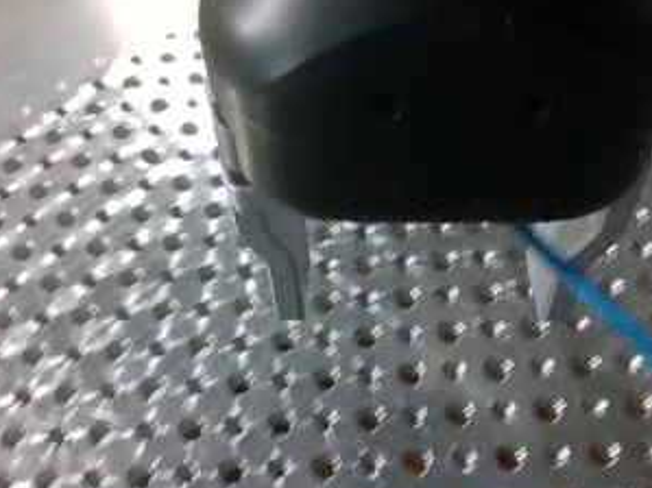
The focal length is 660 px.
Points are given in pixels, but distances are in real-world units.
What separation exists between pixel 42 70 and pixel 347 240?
169 mm

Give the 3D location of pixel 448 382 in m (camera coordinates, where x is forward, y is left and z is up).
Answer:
(0.214, -0.040, -0.046)

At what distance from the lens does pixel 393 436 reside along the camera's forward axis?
206 mm

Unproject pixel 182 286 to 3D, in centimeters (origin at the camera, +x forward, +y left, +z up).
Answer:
(24.5, 5.2, -1.6)

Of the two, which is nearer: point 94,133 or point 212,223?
point 212,223

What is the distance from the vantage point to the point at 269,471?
205 millimetres

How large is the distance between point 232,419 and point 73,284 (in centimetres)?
8.2

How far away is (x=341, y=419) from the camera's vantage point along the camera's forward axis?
0.21m

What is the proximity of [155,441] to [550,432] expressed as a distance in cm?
12.5

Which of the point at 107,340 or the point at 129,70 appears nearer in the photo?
the point at 107,340

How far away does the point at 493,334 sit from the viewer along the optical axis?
8.72 inches

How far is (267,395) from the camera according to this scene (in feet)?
0.72

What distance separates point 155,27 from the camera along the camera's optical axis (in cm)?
32.3

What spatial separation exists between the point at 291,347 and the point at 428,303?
0.05m

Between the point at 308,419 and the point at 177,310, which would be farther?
the point at 177,310

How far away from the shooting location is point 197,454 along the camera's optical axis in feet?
0.69

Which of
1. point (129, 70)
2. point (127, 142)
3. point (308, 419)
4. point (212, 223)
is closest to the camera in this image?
point (308, 419)

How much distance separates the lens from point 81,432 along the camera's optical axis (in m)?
0.22

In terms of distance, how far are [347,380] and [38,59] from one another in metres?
0.21

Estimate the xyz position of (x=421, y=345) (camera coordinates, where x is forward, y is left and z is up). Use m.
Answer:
(0.222, -0.033, -0.035)

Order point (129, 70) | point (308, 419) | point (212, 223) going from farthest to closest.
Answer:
point (129, 70) > point (212, 223) > point (308, 419)

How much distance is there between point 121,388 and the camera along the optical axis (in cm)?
22.6

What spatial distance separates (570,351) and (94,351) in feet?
0.53
